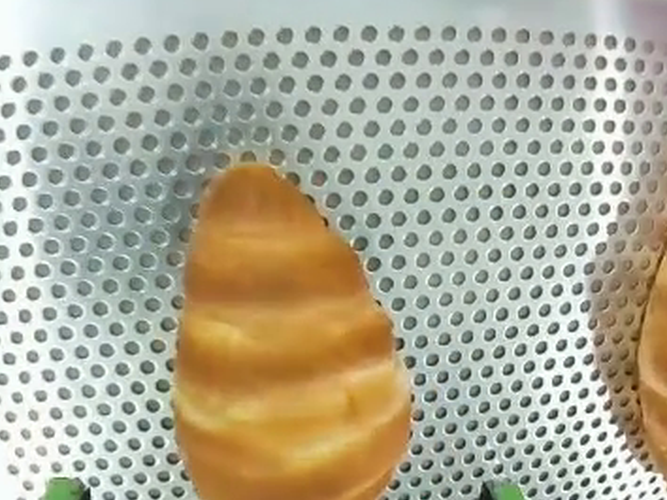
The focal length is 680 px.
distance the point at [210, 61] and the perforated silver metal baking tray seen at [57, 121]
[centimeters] roughly 4.7 centimeters
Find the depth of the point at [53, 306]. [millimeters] 196 millimeters.
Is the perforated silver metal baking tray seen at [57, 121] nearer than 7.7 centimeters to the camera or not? No
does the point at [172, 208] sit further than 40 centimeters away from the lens No
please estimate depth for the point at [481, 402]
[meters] It's about 0.233 meters away.
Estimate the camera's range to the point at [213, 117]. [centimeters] Estimated at 19.3 centimeters.
